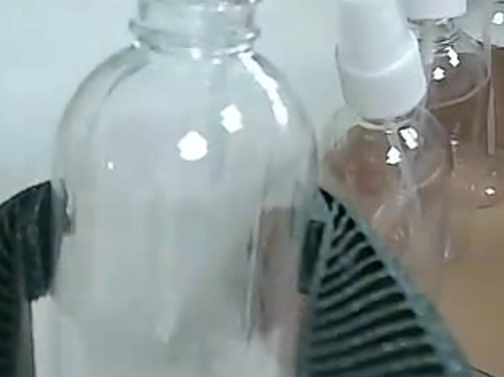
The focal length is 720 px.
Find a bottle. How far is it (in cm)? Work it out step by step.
Pixel: (188, 164)
Opposite edges: (55, 208), (303, 221)
Size in pixels = √((303 − 55)² + (221 − 208)²) = 248 px
Real size ≈ 4.1 cm
Distance from the camera = focal length × real size ÷ size in pixels = 720 × 4.1 ÷ 248 = 11.9 cm
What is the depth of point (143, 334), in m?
0.120
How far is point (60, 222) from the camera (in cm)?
12.0
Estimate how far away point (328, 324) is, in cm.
9.5
